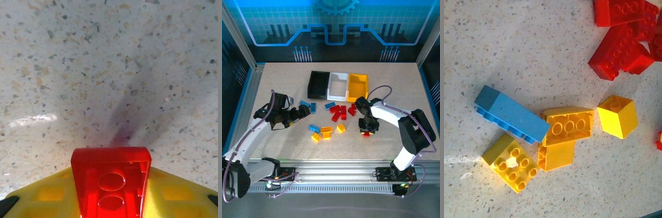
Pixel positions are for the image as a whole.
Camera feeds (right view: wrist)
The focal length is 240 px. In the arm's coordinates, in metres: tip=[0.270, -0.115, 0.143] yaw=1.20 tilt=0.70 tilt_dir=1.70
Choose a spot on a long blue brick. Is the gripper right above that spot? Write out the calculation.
Long blue brick: at (511, 114)
Going straight down, the gripper lands at: (449, 96)
Error right in the picture ≈ 0.040 m
Error up in the picture ≈ -0.015 m
Picture right, in the arm's axes = (cos(yaw), sin(yaw)) = (cos(1.20), sin(1.20)) = (0.362, 0.932)
Picture up, in the arm's axes = (-sin(yaw), cos(yaw)) = (-0.932, 0.362)
Move = error right × picture right + error up × picture up = 0.040 × (0.362, 0.932) + (-0.015) × (-0.932, 0.362) = (0.028, 0.032) m
New position = tip + move = (0.270, -0.115) + (0.028, 0.032) = (0.298, -0.083) m
Distance to move = √(0.028² + 0.032²) = 0.043 m
Lined up (within 0.02 m)? 0.043 ≥ 0.02, so no
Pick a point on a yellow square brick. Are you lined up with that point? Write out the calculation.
Yellow square brick: at (511, 162)
Going straight down, the gripper lands at: (449, 96)
Error right in the picture ≈ 0.045 m
Error up in the picture ≈ -0.064 m
Picture right, in the arm's axes = (cos(yaw), sin(yaw)) = (cos(1.20), sin(1.20)) = (0.362, 0.932)
Picture up, in the arm's axes = (-sin(yaw), cos(yaw)) = (-0.932, 0.362)
Move = error right × picture right + error up × picture up = 0.045 × (0.362, 0.932) + (-0.064) × (-0.932, 0.362) = (0.076, 0.019) m
New position = tip + move = (0.270, -0.115) + (0.076, 0.019) = (0.346, -0.096) m
Distance to move = √(0.076² + 0.019²) = 0.078 m
Lined up (within 0.02 m)? 0.078 ≥ 0.02, so no
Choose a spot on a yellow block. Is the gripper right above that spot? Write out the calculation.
Yellow block: at (618, 116)
Going straight down, the gripper lands at: (449, 96)
Error right in the picture ≈ 0.179 m
Error up in the picture ≈ -0.043 m
Picture right, in the arm's axes = (cos(yaw), sin(yaw)) = (cos(1.20), sin(1.20)) = (0.362, 0.932)
Picture up, in the arm's axes = (-sin(yaw), cos(yaw)) = (-0.932, 0.362)
Move = error right × picture right + error up × picture up = 0.179 × (0.362, 0.932) + (-0.043) × (-0.932, 0.362) = (0.105, 0.151) m
New position = tip + move = (0.270, -0.115) + (0.105, 0.151) = (0.375, 0.036) m
Distance to move = √(0.105² + 0.151²) = 0.184 m
Lined up (within 0.02 m)? 0.184 ≥ 0.02, so no
